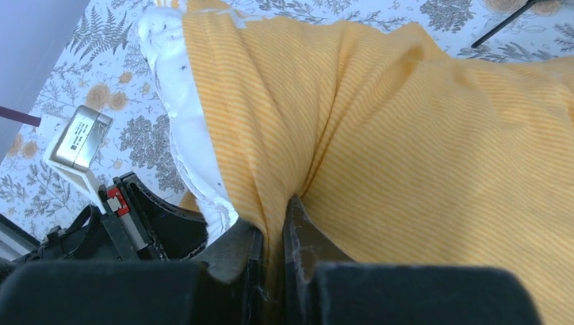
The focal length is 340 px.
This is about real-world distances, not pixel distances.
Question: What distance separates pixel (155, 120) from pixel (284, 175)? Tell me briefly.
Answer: Roughly 40.6 cm.

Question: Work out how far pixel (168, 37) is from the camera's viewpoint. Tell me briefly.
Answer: Roughly 15.1 cm from the viewpoint.

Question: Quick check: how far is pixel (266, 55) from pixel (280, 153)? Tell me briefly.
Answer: ~4.6 cm

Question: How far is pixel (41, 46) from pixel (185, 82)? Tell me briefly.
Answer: ~60.0 cm

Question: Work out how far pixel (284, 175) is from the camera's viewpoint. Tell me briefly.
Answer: 12.4 cm from the camera.

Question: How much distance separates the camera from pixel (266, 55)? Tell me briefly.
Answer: It's roughly 14.3 cm from the lens.

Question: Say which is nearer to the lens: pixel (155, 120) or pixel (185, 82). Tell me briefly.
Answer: Pixel (185, 82) is closer to the camera.

